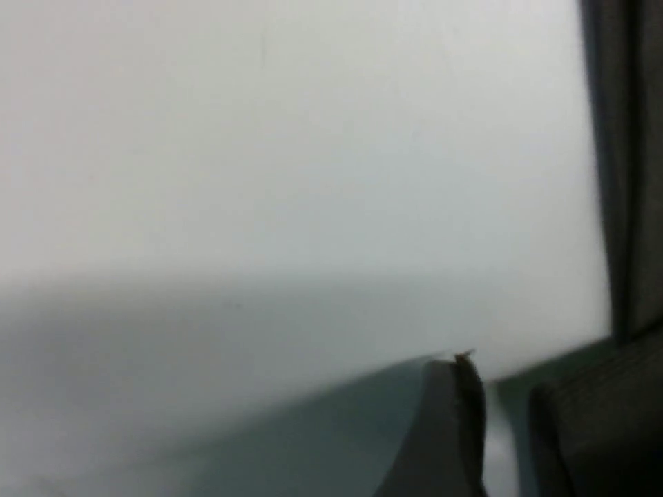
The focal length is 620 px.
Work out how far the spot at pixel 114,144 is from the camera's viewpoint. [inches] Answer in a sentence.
The spot at pixel 114,144 appears at a camera distance of 4.4 inches.

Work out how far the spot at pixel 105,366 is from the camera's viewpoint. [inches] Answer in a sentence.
The spot at pixel 105,366 appears at a camera distance of 4.5 inches.

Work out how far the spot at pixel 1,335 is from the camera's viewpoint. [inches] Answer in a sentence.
The spot at pixel 1,335 appears at a camera distance of 4.4 inches.

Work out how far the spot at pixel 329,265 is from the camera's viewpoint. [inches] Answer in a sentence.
The spot at pixel 329,265 appears at a camera distance of 4.6 inches.

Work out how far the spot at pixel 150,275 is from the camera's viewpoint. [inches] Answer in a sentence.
The spot at pixel 150,275 appears at a camera distance of 4.5 inches.

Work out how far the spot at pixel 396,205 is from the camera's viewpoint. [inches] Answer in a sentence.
The spot at pixel 396,205 appears at a camera distance of 4.6 inches.

